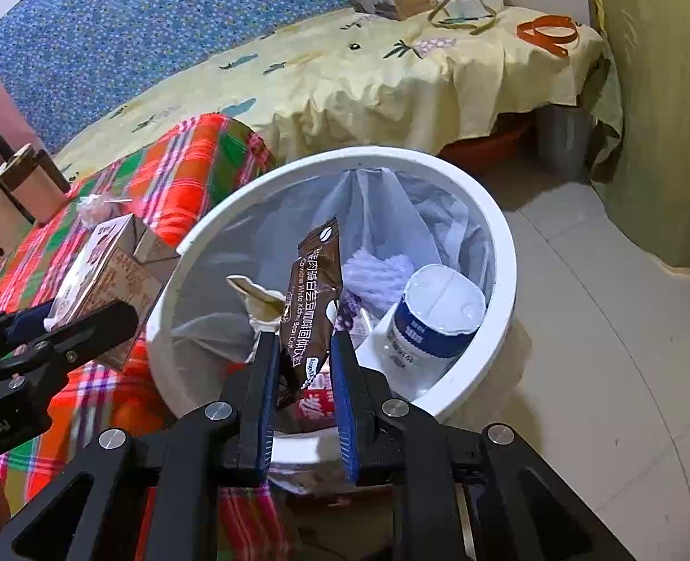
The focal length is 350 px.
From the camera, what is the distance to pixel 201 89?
3.090 feet

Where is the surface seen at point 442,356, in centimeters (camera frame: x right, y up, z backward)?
(5.2, -4.0, -17.7)

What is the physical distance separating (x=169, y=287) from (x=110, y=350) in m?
0.116

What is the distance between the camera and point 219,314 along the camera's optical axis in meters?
0.274

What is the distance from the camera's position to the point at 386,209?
0.946 feet

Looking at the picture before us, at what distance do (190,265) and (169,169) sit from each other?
0.665ft

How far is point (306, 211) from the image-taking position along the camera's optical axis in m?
0.303

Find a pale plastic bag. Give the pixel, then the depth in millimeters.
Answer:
(365, 216), 301 millimeters

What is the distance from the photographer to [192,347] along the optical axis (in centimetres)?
22.9

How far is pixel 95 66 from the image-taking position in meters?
1.016

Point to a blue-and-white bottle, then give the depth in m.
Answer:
(439, 312), 0.174 m

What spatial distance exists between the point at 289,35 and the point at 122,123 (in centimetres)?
74.3

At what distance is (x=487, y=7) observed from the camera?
700 millimetres

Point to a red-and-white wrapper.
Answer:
(317, 405)

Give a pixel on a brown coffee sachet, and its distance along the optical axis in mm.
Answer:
(314, 295), 138 mm

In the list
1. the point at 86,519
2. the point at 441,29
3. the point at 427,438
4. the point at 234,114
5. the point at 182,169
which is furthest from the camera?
the point at 441,29

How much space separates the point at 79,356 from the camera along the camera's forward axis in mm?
104

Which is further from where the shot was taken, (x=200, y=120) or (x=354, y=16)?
(x=354, y=16)

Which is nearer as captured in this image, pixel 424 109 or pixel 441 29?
pixel 424 109

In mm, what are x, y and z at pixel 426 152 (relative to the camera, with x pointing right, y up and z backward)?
(171, 255, -658)

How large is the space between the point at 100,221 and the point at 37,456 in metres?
0.283
